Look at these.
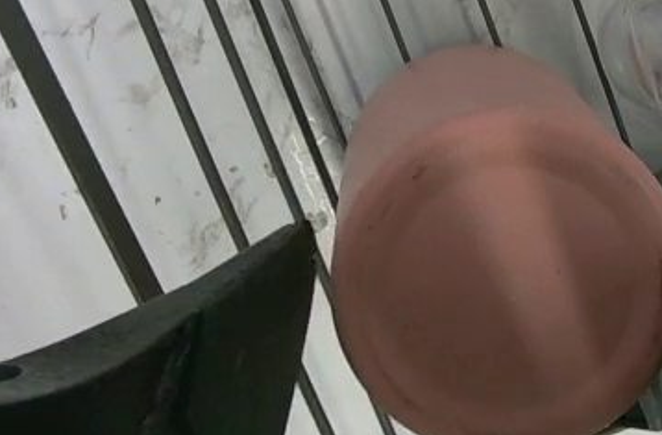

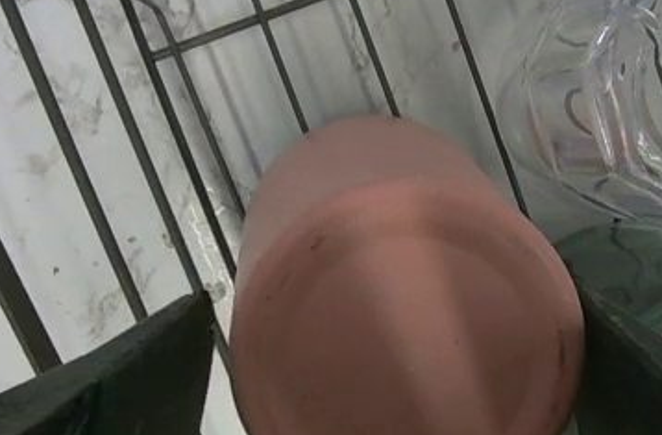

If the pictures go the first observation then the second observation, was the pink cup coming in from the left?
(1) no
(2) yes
(1) no
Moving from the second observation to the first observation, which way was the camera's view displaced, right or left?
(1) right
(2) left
(2) left
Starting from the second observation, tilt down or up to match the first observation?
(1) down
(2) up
(1) down
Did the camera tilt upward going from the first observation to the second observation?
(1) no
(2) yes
(2) yes
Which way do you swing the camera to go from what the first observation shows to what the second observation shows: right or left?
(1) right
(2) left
(1) right
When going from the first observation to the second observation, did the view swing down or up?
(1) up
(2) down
(1) up
